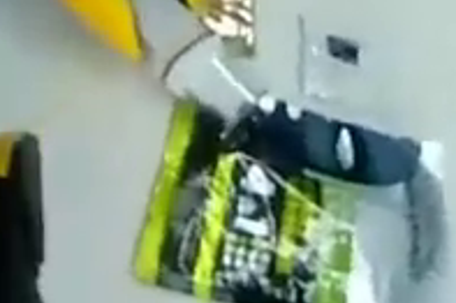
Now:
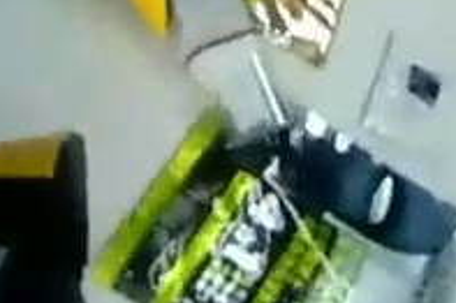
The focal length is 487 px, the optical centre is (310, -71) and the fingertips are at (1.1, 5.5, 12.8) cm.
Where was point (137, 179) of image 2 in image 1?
[143, 187]
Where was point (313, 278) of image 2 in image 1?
[317, 226]
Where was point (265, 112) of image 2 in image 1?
[241, 102]
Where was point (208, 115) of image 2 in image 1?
[181, 117]
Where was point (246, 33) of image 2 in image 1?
[198, 41]
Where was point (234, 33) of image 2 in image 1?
[190, 43]
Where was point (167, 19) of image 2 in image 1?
[139, 44]
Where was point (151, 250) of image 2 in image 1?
[175, 241]
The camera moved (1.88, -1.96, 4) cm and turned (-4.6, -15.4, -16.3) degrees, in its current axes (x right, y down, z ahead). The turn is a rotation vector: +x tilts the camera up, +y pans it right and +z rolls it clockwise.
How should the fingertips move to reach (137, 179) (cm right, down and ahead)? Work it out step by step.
Match in image 1: (143, 187)
Lens distortion: too large to triangulate
Estimated depth ≈ 16.0 cm
Right of the camera ≈ -6.6 cm
Down from the camera ≈ 9.5 cm
From the fingertips = (right, down, depth) - fingertips = (-6.6, 9.5, 16.0) - (1.1, 5.5, 12.8) = (-7.7, 4.0, 3.2) cm
Between the fingers? no
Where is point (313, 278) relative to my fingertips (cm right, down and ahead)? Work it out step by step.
Match in image 1: (317, 226)
Lens distortion: too large to triangulate
Estimated depth ≈ 16.4 cm
Right of the camera ≈ 0.1 cm
Down from the camera ≈ 14.5 cm
From the fingertips = (right, down, depth) - fingertips = (0.1, 14.5, 16.4) - (1.1, 5.5, 12.8) = (-1.0, 9.0, 3.6) cm
Between the fingers? no
